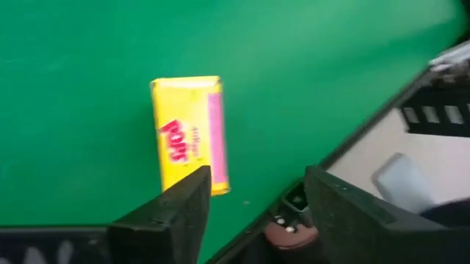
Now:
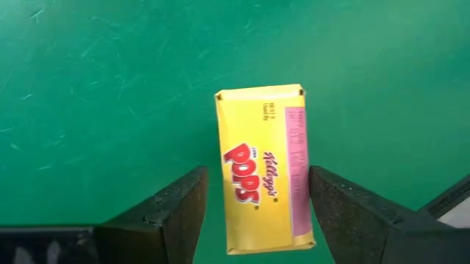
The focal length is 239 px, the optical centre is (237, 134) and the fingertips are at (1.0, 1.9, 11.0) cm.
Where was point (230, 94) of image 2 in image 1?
[164, 82]
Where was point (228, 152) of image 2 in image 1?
[163, 126]
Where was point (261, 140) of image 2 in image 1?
[189, 117]
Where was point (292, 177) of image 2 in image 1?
[212, 143]
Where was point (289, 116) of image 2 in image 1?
[210, 100]
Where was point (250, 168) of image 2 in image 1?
[180, 137]
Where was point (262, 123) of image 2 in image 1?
[189, 105]
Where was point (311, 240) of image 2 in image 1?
[226, 186]
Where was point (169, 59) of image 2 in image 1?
[98, 45]
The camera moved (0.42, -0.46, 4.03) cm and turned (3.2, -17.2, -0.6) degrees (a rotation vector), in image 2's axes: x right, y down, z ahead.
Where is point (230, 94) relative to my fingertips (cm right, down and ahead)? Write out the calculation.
In image 1: (164, 82)
Lens distortion: small
With the camera's turn undone = (164, 82) rotated by (-3.2, 17.2, 0.6) degrees = (239, 97)
Parallax in x = 239 - 230 = 9 px, too small to triangulate
Estimated depth ≈ 10.4 cm
Right of the camera = (x - centre x) × depth / focal length = (230 - 237) × 10.4 / 239 = -0.3 cm
Down from the camera = (y - centre y) × depth / focal length = (94 - 134) × 10.4 / 239 = -1.7 cm
Offset = (right, down, depth) - fingertips = (-0.3, -1.7, 10.4) - (1.0, 1.9, 11.0) = (-1.3, -3.6, -0.6) cm
Would closing now pinch that exact spot? no
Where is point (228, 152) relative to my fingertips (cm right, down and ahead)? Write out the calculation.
In image 1: (163, 126)
Lens distortion: small
With the camera's turn undone = (163, 126) rotated by (-3.2, 17.2, 0.6) degrees = (237, 139)
Parallax in y = 139 - 152 = -13 px
Pixels from centre = 139 - 134 = 5 px
Depth = (focal length × move down - pixels from centre × move ahead) / parallax = (239 × (-0.46) - 5 × 4.03) / (-13) = (-109.94 - 20.15) / (-13) = -130.09 / (-13) = 10.0 cm
Right of the camera = (x - centre x) × depth / focal length = (228 - 237) × 10.0 / 239 = -0.4 cm
Down from the camera = (y - centre y) × depth / focal length = (152 - 134) × 10.0 / 239 = 0.8 cm
Offset = (right, down, depth) - fingertips = (-0.4, 0.8, 10.0) - (1.0, 1.9, 11.0) = (-1.4, -1.1, -1.0) cm
Would closing now pinch that exact spot? maybe
